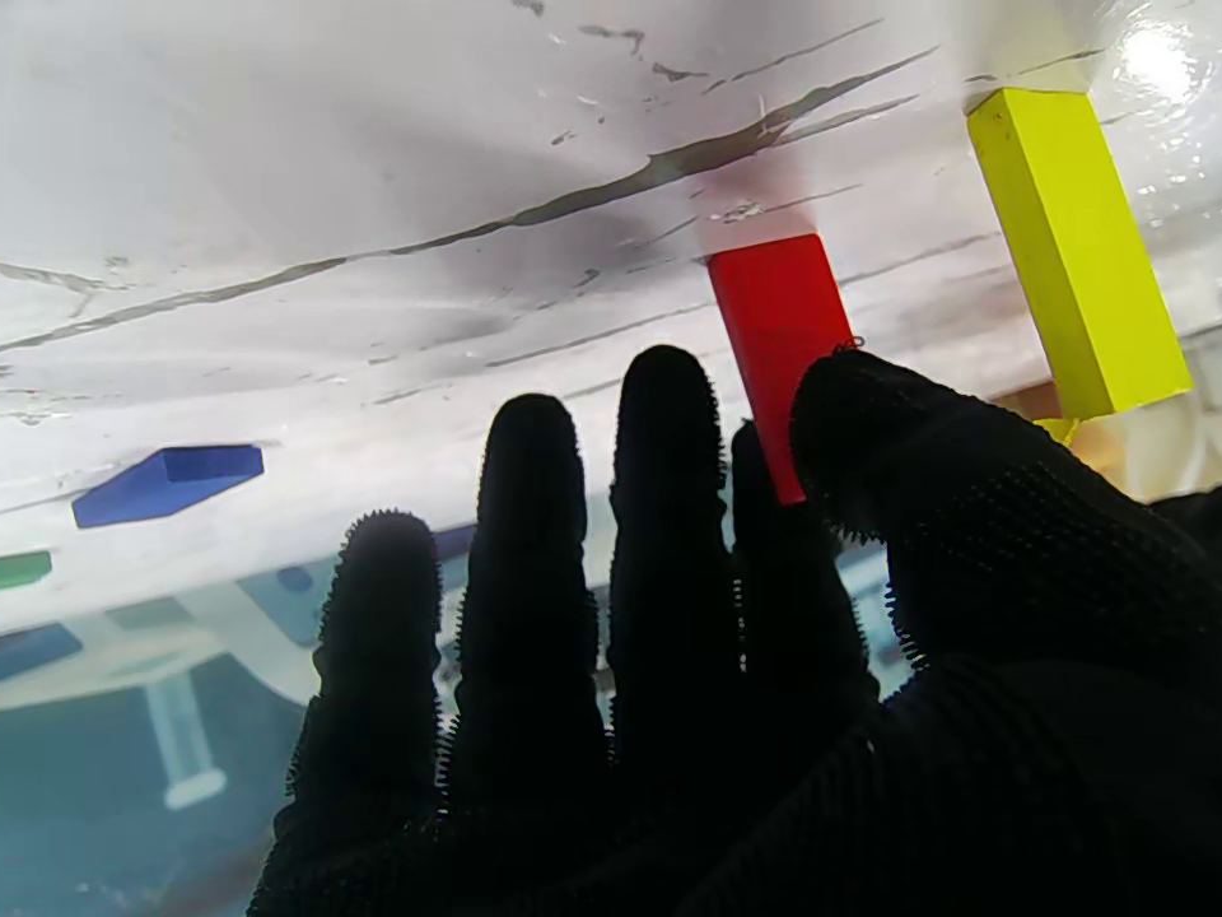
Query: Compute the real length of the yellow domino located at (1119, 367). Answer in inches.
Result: 1.8 in
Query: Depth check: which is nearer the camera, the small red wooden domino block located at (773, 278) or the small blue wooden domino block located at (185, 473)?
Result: the small red wooden domino block
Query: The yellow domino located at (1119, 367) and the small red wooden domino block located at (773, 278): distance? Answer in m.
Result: 0.049 m
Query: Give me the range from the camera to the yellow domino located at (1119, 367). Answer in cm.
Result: 9.0 cm
